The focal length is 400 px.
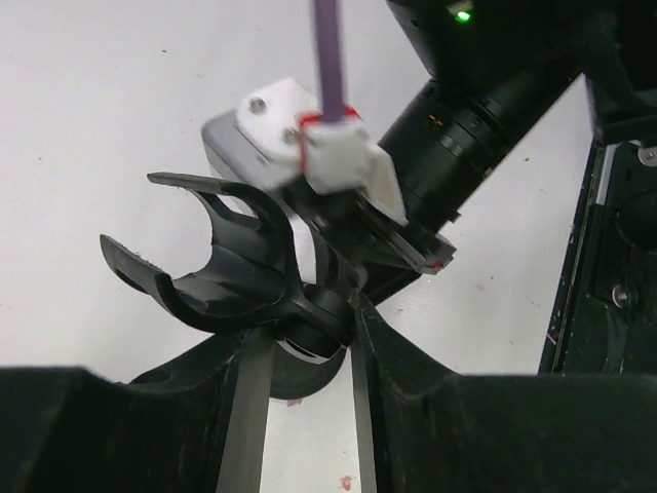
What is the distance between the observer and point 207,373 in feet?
0.247

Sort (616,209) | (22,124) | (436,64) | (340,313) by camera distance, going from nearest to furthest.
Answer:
(340,313) < (436,64) < (22,124) < (616,209)

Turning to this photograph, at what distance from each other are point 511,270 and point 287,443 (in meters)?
0.297

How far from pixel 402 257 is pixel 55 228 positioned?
14.78 inches

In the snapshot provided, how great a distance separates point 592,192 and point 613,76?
375mm

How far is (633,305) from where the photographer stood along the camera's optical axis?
1.468 feet

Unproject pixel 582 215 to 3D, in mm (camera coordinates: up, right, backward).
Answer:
(43, 296, -469)

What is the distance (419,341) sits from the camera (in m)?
0.417

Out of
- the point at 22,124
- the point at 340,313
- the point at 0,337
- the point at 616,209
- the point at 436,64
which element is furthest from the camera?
the point at 616,209

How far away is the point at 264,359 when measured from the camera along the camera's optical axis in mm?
111

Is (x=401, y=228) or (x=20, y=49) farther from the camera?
(x=20, y=49)

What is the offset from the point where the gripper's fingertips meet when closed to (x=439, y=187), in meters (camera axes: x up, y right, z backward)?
(0.049, 0.058, -0.042)

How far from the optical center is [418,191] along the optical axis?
7.50 inches

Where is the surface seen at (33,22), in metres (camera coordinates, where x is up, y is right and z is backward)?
(0.252, -0.327, -0.438)

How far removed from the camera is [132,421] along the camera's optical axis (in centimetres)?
4.5

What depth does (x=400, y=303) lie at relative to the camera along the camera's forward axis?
1.385ft

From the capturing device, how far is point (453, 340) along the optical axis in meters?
0.421

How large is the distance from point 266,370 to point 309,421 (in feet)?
0.995

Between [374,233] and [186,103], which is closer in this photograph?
[374,233]

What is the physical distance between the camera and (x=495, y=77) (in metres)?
0.169

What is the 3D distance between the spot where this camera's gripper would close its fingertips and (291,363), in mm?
252

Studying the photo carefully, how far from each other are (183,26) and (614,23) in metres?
0.448

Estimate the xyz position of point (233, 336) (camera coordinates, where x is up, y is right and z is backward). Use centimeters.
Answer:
(-2.1, -2.4, -10.0)

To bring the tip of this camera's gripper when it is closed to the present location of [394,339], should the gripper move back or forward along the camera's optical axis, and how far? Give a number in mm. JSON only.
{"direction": "back", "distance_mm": 51}

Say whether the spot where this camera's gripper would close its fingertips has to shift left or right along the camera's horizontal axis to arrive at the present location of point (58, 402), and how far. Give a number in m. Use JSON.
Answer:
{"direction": "left", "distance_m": 0.016}

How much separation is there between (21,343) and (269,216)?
387 millimetres
